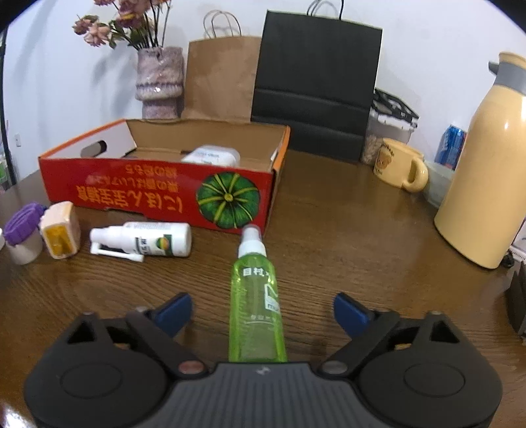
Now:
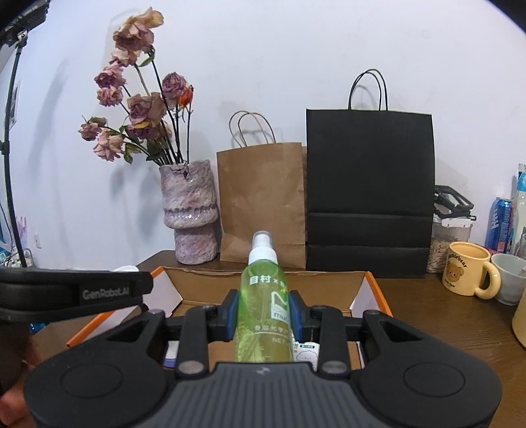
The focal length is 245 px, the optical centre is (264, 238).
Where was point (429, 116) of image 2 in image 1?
[379, 30]
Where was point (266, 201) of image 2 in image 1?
[223, 80]
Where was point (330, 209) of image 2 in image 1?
[274, 88]
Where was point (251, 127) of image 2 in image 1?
[222, 24]
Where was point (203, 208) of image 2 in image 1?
[168, 84]
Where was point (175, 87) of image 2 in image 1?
out of view
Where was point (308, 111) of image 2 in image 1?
[268, 12]
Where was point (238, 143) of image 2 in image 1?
[209, 36]
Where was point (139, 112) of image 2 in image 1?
[127, 6]
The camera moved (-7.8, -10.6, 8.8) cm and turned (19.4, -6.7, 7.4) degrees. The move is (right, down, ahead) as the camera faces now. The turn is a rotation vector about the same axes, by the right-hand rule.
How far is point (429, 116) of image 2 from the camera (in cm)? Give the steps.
Match in image 1: (379, 30)
Lens distortion: too large to triangulate
Estimated depth: about 34.7 cm
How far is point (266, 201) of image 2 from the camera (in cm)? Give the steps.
Match in image 1: (223, 80)
Lens distortion: too large to triangulate
Estimated depth: about 53.6 cm
